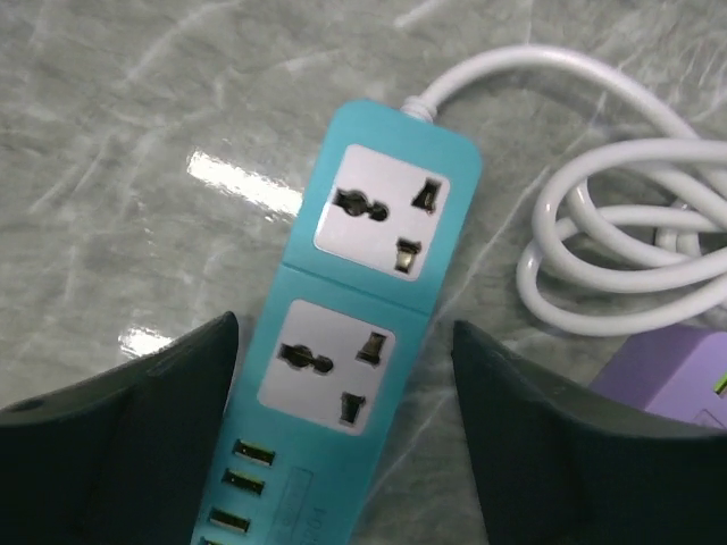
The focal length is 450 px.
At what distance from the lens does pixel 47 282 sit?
15.9cm

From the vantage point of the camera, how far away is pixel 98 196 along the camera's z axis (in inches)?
6.30

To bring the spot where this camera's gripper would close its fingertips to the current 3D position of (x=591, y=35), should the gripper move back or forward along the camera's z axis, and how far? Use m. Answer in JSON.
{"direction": "forward", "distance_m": 0.019}

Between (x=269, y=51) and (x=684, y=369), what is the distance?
17.8 centimetres

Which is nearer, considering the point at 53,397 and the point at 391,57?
the point at 53,397

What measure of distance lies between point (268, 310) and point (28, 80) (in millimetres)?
127

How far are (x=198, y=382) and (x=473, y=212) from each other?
0.364 feet

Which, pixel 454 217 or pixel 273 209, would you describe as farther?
pixel 273 209

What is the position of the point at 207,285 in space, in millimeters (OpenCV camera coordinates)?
(-56, 4, 162)

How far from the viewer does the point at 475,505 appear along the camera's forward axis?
16.6 centimetres

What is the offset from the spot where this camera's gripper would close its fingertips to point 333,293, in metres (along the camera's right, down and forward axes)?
(-0.002, -0.012, -0.018)

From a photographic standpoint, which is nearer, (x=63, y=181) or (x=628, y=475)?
(x=628, y=475)

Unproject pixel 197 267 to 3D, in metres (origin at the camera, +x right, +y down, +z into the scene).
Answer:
(-0.060, -0.003, 0.162)

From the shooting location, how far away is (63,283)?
159 mm

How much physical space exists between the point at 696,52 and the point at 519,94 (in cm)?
7.2

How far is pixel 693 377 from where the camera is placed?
0.14 meters

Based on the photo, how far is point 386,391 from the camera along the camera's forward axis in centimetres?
13.1

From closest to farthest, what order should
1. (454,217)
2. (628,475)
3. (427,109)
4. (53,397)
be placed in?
(628,475)
(53,397)
(454,217)
(427,109)

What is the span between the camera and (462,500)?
0.17 meters

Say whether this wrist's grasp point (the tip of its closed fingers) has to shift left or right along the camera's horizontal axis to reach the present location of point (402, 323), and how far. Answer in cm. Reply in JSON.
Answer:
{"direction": "right", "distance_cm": 1.8}

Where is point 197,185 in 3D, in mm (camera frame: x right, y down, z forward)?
(-60, -33, 162)

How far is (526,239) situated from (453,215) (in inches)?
1.89

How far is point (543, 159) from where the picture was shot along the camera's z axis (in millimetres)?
168

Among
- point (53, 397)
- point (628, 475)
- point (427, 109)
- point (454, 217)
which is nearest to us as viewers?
point (628, 475)

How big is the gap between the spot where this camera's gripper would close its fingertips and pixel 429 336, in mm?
35

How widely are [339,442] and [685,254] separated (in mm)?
126

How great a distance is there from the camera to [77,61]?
160mm
